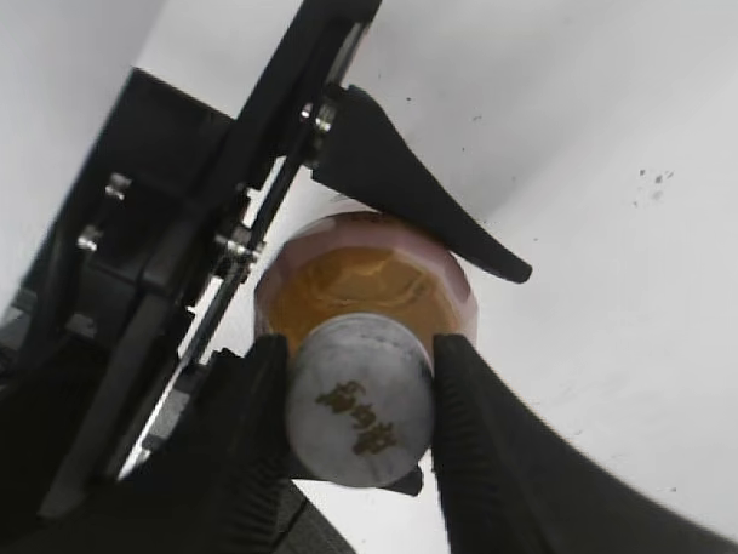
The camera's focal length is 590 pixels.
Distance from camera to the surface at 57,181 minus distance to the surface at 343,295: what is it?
Approx. -6.8 centimetres.
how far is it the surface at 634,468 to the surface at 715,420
Approx. 5.2 centimetres.
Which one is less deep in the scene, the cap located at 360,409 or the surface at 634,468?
The cap located at 360,409.
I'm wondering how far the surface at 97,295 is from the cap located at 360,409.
Approx. 6.5 centimetres.
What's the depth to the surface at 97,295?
Approx. 13.1 centimetres.
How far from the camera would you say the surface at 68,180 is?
Approx. 7.6 centimetres.
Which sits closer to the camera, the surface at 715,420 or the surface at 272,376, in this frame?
The surface at 272,376.
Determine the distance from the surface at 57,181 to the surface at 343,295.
Approx. 7.8 centimetres.
